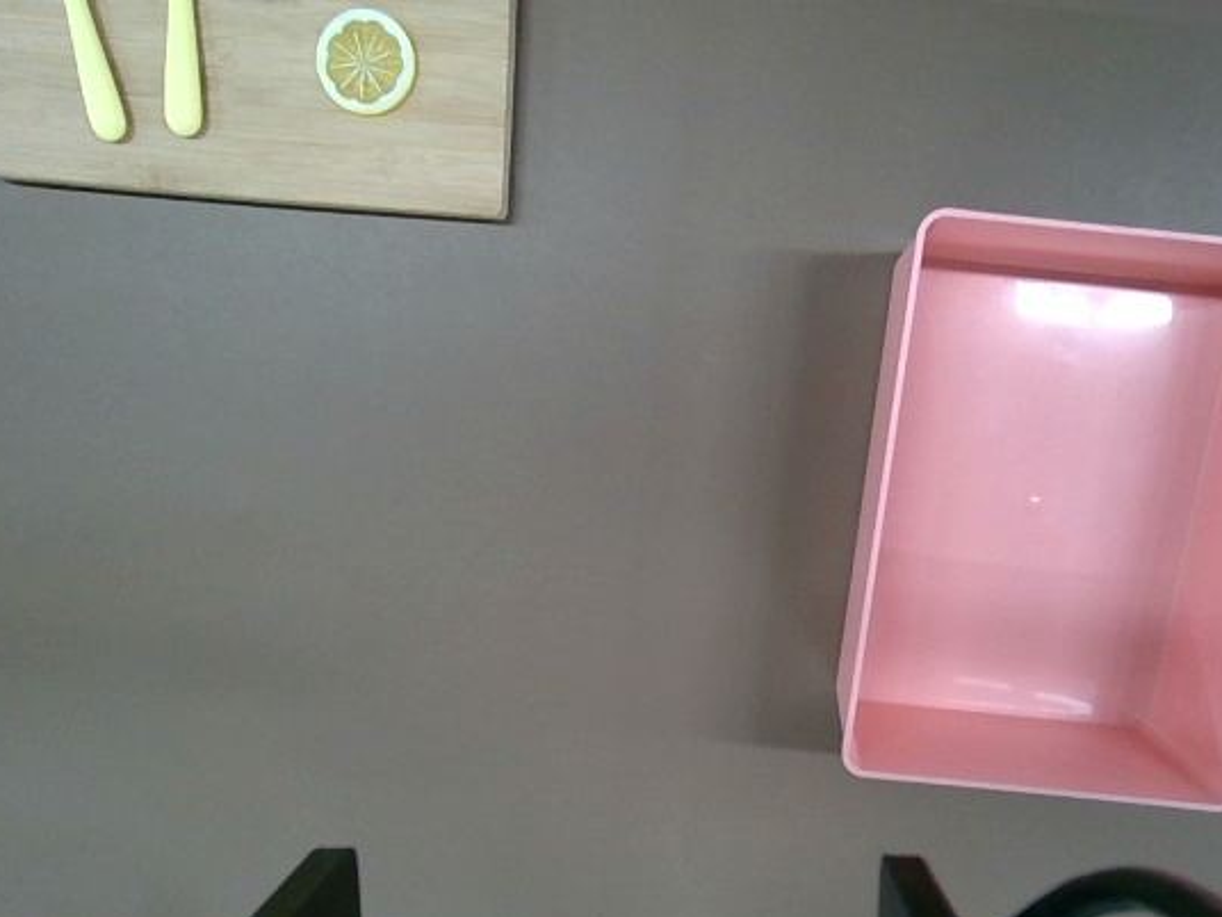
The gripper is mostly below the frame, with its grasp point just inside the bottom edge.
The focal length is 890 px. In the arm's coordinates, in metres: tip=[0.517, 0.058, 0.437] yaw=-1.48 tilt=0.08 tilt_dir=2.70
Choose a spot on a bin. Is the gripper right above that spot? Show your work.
Bin: pixel (876, 500)
Where the gripper would land: (689, 519)
Gap right in the image ≈ 0.111 m
Gap up in the image ≈ 0.023 m
Image right, in the arm's axes = (cos(yaw), sin(yaw)) = (cos(-1.48), sin(-1.48)) = (0.091, -0.996)
Image up, in the arm's axes = (-sin(yaw), cos(yaw)) = (0.996, 0.091)
Move = gap right · image right + gap up · image up = 0.111 · (0.091, -0.996) + 0.023 · (0.996, 0.091) = (0.033, -0.108) m
New position = tip + move = (0.517, 0.058) + (0.033, -0.108) = (0.550, -0.050) m
Distance to move = √(0.033² + (-0.108)²) = 0.113 m
Lined up (within 0.02 m)? 0.113 ≥ 0.02, so no
